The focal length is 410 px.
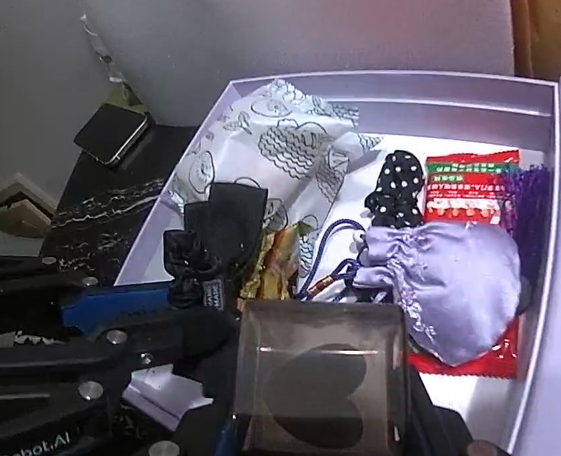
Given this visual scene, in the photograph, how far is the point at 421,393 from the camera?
9.3 cm

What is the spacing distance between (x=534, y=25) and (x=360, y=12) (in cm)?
9.6

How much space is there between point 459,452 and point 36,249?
41.42 inches

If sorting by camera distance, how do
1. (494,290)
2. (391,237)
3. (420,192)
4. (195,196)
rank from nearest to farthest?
(494,290)
(391,237)
(195,196)
(420,192)

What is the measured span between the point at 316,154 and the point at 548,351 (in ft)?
0.483

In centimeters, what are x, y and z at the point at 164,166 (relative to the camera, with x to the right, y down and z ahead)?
(-11.1, -6.0, 37.7)

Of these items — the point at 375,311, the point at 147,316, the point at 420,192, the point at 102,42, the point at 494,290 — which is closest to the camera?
the point at 375,311

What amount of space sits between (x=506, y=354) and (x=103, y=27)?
0.391 metres

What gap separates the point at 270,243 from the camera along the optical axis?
187 mm

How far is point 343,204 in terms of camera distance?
0.847 feet

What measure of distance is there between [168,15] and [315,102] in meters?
0.154

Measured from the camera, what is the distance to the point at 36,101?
0.629 metres

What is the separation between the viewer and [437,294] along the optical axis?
0.510 ft

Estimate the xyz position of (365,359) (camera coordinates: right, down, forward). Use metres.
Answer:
(0.021, 0.033, 0.097)

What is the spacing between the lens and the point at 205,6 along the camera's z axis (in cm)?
25.0

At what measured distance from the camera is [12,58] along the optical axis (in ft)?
1.775

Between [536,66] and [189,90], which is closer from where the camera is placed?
[536,66]

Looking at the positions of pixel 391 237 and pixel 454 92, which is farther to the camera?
pixel 454 92

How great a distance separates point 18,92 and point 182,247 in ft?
2.259

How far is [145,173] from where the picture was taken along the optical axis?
1.264 ft

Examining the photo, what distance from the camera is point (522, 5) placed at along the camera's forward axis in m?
0.151

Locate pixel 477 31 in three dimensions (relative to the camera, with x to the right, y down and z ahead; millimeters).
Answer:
(99, -105, 177)

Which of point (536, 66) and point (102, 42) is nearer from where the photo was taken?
point (536, 66)
